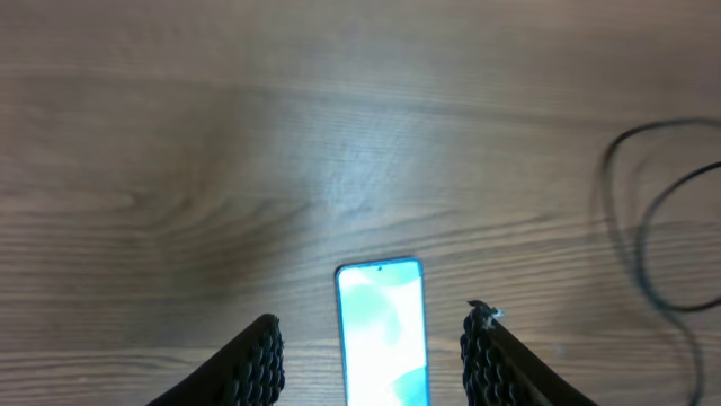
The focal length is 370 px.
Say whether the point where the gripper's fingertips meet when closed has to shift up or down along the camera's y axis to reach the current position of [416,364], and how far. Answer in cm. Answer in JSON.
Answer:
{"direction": "down", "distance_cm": 11.2}

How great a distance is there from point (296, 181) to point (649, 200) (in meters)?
0.362

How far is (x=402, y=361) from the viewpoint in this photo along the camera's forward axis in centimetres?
32.8

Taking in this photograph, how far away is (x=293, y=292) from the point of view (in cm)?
30.9

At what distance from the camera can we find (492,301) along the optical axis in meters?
0.348

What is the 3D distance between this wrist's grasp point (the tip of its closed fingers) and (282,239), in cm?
21.8

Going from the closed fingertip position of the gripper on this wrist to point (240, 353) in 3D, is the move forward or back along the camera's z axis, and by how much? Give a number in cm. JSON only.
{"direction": "back", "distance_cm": 2.7}

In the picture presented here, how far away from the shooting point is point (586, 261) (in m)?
0.367

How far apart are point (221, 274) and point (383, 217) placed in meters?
0.142

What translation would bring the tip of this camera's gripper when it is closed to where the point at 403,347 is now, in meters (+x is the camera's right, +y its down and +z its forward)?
(0.039, 0.095, 0.232)

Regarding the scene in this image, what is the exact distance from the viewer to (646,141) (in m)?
0.371

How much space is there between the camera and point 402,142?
31.8 cm

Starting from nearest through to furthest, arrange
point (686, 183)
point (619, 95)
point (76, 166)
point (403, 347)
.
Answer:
point (76, 166) → point (403, 347) → point (619, 95) → point (686, 183)

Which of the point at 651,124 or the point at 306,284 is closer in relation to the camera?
the point at 306,284

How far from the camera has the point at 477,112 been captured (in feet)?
1.083

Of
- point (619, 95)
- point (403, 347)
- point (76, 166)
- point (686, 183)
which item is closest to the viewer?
point (76, 166)

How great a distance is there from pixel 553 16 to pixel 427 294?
28.4 cm

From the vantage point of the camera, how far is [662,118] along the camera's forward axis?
1.224 feet

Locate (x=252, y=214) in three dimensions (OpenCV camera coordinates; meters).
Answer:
(-0.088, 0.009, 0.297)

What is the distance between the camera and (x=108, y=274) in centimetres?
27.9

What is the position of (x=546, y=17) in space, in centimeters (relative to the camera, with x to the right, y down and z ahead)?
(17.2, -17.3, 33.8)

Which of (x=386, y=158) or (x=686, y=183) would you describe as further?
(x=686, y=183)

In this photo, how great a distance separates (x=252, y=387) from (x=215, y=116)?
10.10 inches

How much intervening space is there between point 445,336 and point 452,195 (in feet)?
0.432

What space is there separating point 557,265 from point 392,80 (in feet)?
0.788

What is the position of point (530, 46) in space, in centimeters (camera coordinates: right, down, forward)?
(15.6, -14.5, 33.6)
